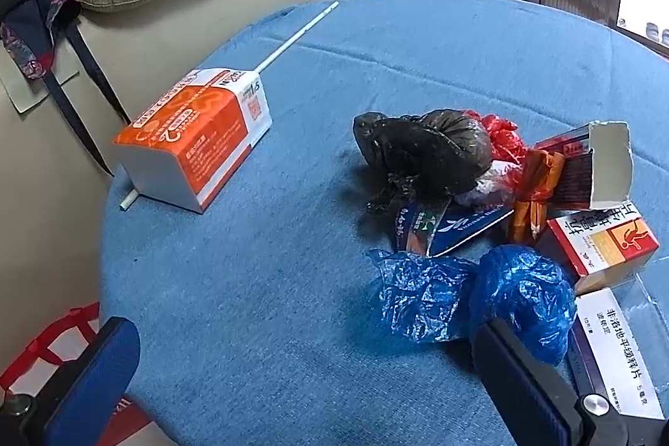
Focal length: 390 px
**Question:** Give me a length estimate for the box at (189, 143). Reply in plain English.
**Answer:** At its longest, the box at (189, 143) measures roughly 15.6cm.

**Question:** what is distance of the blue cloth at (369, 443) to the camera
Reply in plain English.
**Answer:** From the lens, the blue cloth at (369, 443) is about 18.6cm away.

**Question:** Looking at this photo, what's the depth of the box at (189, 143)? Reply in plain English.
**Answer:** The box at (189, 143) has a depth from the camera of 29.6cm.

